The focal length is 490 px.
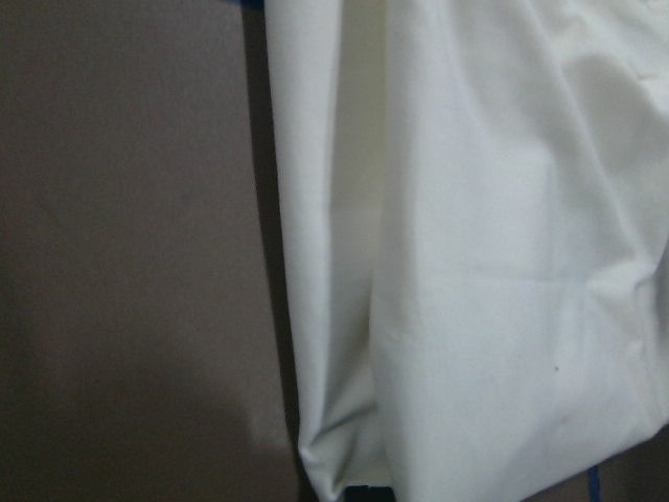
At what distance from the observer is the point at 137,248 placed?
5.09 inches

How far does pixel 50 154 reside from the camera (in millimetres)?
119

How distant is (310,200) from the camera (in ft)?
0.511

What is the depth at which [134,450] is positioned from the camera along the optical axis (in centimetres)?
12.7

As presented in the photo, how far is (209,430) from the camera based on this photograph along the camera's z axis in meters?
0.139

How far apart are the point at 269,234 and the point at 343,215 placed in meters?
0.027

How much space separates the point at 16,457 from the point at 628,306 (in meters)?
0.274

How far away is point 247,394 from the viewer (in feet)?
0.474

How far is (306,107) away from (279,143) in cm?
1.6

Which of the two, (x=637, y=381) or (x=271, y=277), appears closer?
(x=271, y=277)

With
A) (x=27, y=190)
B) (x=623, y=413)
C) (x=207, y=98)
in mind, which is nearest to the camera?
(x=27, y=190)

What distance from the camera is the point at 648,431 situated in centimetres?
26.6

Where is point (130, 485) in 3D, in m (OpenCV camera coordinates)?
(-0.053, 0.060, 0.126)

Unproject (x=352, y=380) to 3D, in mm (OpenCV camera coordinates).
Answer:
(6, 42, 162)

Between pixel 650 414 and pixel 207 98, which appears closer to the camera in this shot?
pixel 207 98

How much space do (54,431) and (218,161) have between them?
0.269ft

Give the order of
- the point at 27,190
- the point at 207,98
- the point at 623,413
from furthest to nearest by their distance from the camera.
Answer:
the point at 623,413, the point at 207,98, the point at 27,190

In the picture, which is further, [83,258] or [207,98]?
[207,98]

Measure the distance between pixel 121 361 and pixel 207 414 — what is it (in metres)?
0.029

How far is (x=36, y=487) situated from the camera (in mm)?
115

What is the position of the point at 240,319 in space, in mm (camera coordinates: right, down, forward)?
(-28, 19, 144)

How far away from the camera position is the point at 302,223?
154 mm

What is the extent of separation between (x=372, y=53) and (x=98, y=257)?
113mm
